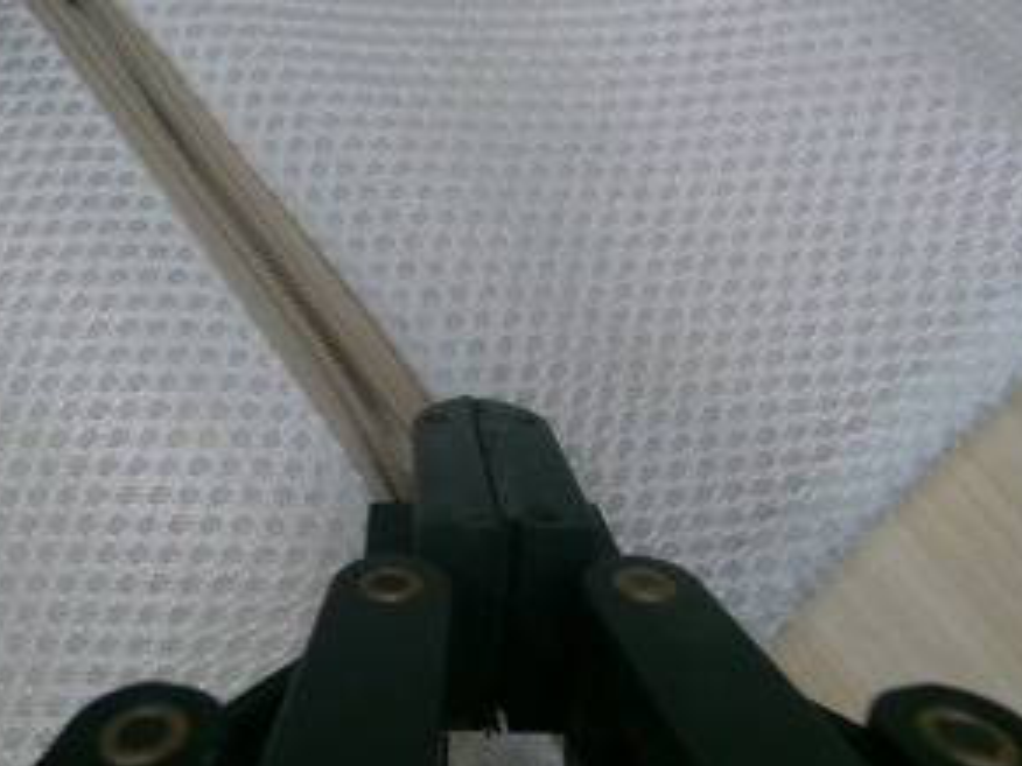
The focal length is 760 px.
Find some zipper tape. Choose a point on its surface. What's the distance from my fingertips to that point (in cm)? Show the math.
Where the fingertips would meet: pixel (468, 463), depth ~ 11.2 cm
Zipper tape: pixel (267, 229), depth ~ 12.3 cm
Forward = object depth - fingertip depth = 12.3 - 11.2 = 1.1 cm
Right of the fingertips ~ -3.1 cm
Down from the fingertips ~ -3.7 cm
Total distance = sqrt(forward**2 + right**2 + down**2) = sqrt(1.1**2 + (-3.1)**2 + (-3.7)**2) = 5.0 cm
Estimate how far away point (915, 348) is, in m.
0.117
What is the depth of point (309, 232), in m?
0.122
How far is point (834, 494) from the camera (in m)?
0.112
